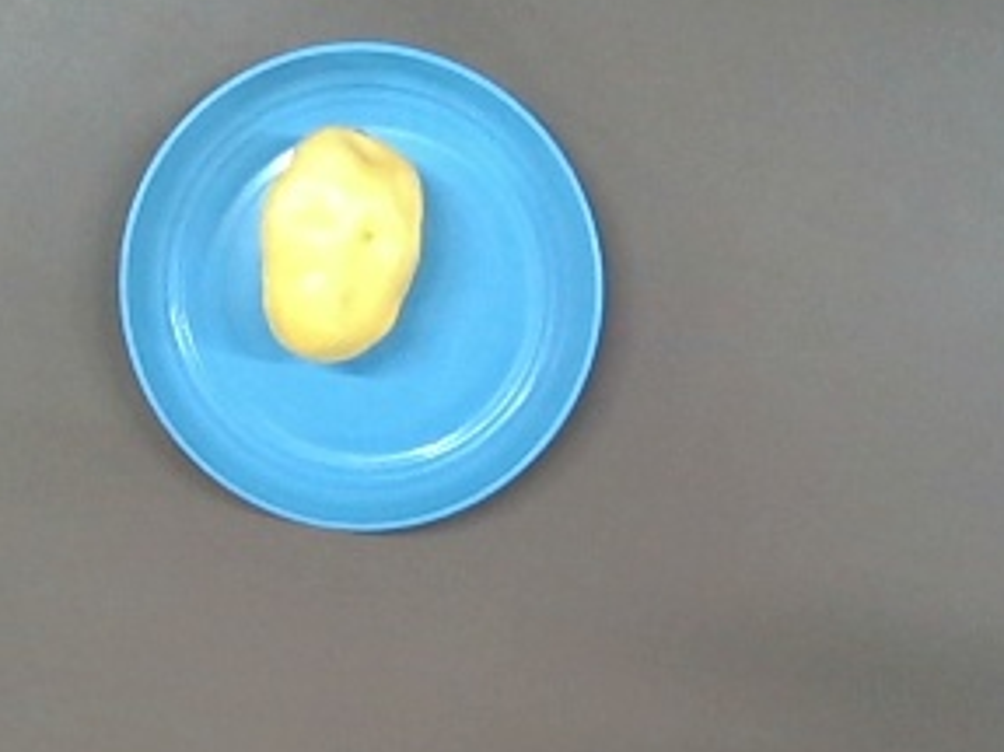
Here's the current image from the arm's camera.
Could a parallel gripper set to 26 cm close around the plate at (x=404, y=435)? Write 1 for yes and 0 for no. 1
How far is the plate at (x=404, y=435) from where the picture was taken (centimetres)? 59
